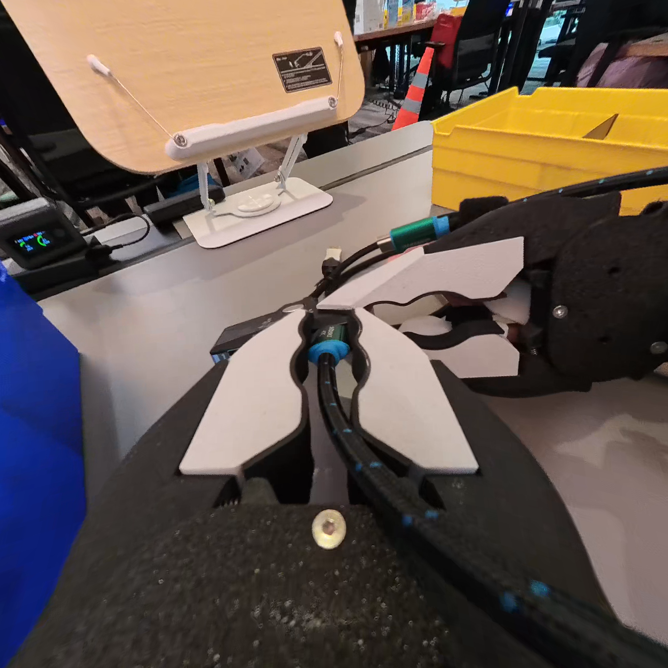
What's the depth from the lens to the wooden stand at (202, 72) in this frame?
Depth: 30.2 cm.
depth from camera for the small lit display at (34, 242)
Approximately 34.6 cm.
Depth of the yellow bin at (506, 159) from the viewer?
The camera is 30.7 cm from the yellow bin at (506, 159).
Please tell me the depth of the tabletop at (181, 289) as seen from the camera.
It's 34.5 cm away.
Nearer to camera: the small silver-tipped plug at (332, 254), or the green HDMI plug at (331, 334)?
The green HDMI plug is the nearer one.
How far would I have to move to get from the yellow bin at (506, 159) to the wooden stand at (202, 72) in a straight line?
~34.3 cm
